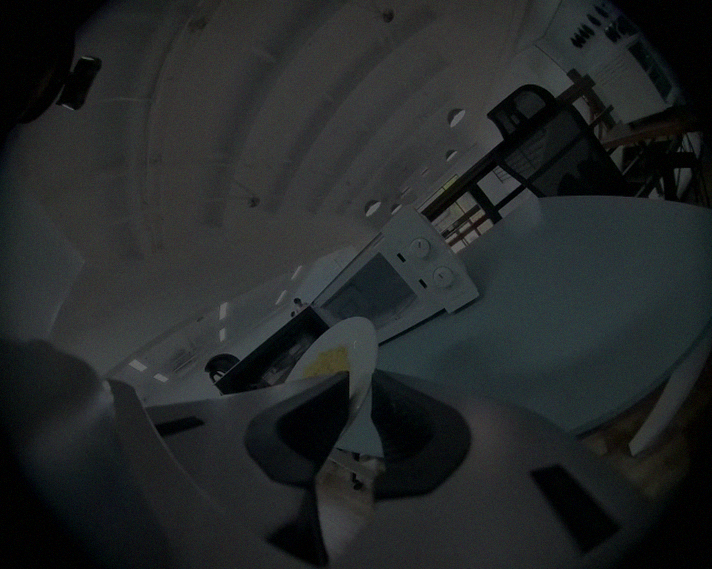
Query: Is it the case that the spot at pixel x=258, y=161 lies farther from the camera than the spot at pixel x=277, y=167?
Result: no
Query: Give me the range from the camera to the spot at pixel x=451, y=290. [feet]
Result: 1.1
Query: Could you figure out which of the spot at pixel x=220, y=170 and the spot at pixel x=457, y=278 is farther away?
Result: spot at pixel x=220, y=170
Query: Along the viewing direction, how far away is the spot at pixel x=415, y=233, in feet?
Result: 1.0
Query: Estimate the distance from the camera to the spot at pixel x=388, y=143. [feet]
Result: 11.7
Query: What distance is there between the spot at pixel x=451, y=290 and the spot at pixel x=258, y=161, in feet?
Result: 11.6
